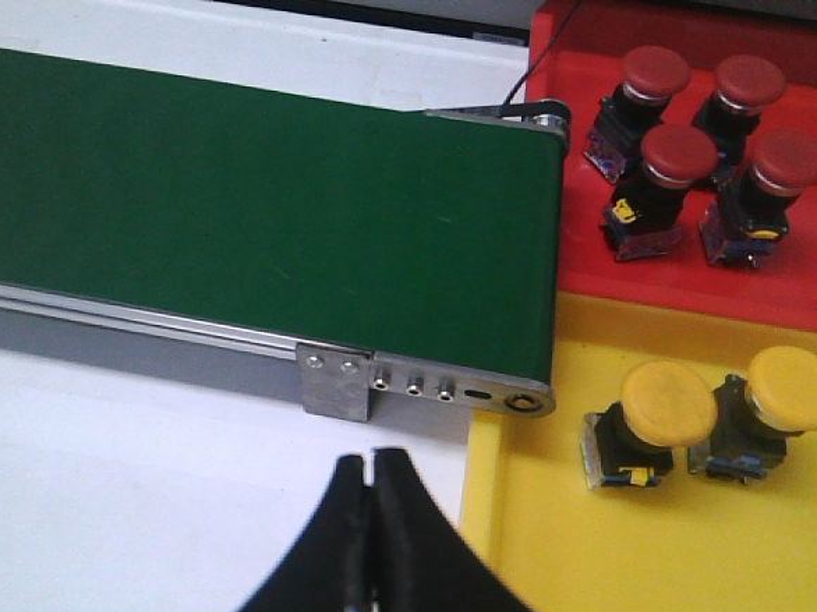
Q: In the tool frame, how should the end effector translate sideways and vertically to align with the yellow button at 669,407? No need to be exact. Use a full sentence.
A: The alignment correction needed for the yellow button at 669,407 in the end effector's frame is 0.12 metres to the right and 0.06 metres down.
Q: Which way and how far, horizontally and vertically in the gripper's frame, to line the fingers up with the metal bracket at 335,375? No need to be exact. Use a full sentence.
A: To center the metal bracket at 335,375 on the tool axis, the gripper moves 0.02 metres to the left and 0.06 metres down.
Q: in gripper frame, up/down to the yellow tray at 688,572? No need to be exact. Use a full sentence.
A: In the tool frame, the yellow tray at 688,572's up/down displacement from the approach line is 0.15 metres down.
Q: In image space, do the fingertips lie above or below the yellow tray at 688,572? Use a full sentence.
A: In the 2D image, the fingertips are above the yellow tray at 688,572.
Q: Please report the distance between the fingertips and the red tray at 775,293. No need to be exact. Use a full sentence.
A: The gap between the jaw tips and the red tray at 775,293 is about 0.37 metres.
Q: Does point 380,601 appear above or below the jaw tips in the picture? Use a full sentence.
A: Point 380,601 appears below the jaw tips in the picture.
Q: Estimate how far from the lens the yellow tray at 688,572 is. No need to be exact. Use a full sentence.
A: Looking through the camera, the yellow tray at 688,572 is about 0.32 metres away.
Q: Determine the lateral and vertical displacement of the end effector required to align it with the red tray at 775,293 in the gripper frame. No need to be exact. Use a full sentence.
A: The sideways and vertical offset from the gripper's axis to the red tray at 775,293 is 0.23 metres to the right and 0.06 metres down.
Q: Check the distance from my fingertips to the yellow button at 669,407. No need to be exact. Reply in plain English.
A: Straight-line range from the fingertips to the yellow button at 669,407: 0.20 metres.
